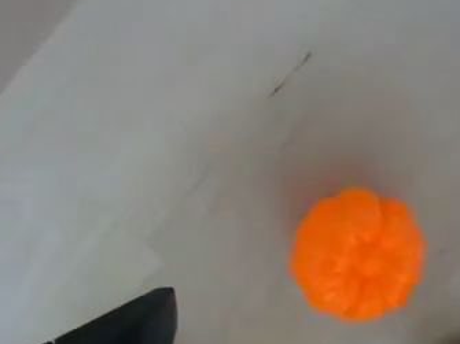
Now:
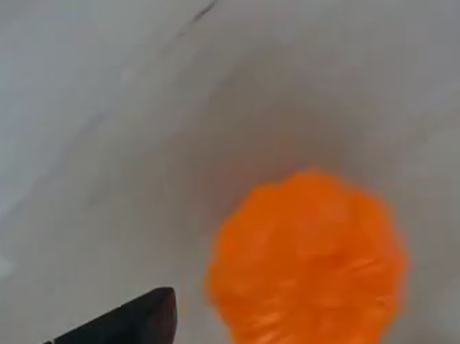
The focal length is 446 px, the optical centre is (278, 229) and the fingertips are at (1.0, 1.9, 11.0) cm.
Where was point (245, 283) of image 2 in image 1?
[316, 261]
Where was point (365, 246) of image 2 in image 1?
[392, 239]
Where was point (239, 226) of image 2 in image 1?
[310, 223]
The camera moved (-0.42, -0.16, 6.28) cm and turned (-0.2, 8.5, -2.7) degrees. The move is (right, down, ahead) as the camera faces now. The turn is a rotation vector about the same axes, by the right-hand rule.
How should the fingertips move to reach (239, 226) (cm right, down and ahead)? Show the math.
In image 1: (310, 223)
Lens distortion: small
Corrected for the turn = (310, 223) rotated by (0.2, -8.5, 2.7) degrees = (244, 221)
Shift in x = 244 − 239 = 5 px, too small to triangulate
Estimated depth ≈ 13.4 cm
Right of the camera = (x − centre x) × depth ÷ focal length = (239 − 278) × 13.4 ÷ 446 = -1.2 cm
Down from the camera = (y − centre y) × depth ÷ focal length = (226 − 229) × 13.4 ÷ 446 = -0.1 cm
Offset = (right, down, depth) − fingertips = (-1.2, -0.1, 13.4) − (1.0, 1.9, 11.0) = (-2.2, -2.0, 2.4) cm
Is that point where the fingertips would close? no
